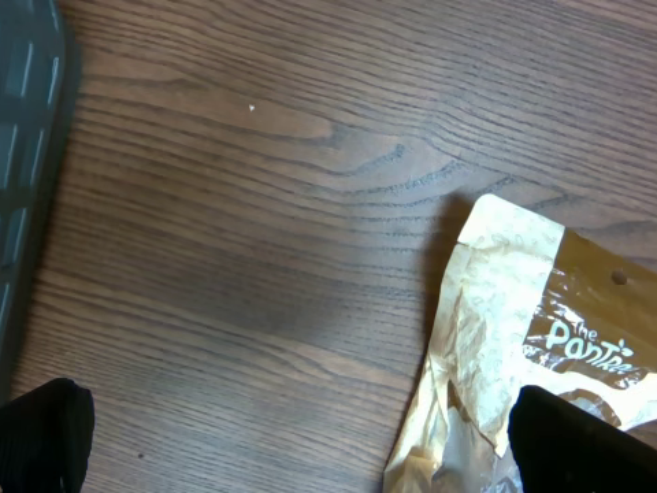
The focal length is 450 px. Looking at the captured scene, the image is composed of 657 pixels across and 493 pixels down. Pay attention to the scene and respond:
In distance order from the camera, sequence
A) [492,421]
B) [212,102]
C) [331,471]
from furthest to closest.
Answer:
1. [331,471]
2. [212,102]
3. [492,421]

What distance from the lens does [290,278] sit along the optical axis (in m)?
0.250

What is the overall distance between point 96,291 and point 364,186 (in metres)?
0.163

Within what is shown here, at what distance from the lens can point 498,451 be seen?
0.215 meters

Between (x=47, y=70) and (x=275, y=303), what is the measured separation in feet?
0.530

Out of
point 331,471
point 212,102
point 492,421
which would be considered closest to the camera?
point 492,421

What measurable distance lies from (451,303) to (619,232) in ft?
0.368

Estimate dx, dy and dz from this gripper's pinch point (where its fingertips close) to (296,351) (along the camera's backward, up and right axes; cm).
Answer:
(-16.1, -2.7, -1.1)

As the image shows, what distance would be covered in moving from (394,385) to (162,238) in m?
0.158

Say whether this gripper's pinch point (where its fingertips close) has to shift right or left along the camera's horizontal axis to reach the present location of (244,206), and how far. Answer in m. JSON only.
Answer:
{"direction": "left", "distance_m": 0.039}

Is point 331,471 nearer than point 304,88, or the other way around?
point 304,88

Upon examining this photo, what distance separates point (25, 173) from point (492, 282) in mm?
227

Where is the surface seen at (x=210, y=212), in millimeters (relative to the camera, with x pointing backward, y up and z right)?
(-243, 19, -66)

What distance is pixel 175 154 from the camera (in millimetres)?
237

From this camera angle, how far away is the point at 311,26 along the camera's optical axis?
233mm

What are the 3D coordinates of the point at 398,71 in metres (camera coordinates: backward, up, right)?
(-0.238, 0.092, 0.037)

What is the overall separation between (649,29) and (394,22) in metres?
0.133

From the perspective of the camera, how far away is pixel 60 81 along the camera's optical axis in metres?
0.213

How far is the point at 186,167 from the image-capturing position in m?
0.238

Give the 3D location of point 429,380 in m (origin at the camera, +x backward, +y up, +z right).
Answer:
(-0.254, -0.075, 0.056)

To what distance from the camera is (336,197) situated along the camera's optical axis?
9.65 inches

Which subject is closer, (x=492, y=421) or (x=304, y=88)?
(x=492, y=421)

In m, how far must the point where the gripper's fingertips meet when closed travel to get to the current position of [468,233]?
0.150

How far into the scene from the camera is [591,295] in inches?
8.34

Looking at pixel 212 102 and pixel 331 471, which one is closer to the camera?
pixel 212 102

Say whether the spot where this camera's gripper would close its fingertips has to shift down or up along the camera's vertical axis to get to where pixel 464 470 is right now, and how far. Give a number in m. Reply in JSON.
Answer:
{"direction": "down", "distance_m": 0.085}

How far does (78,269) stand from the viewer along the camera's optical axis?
243 millimetres
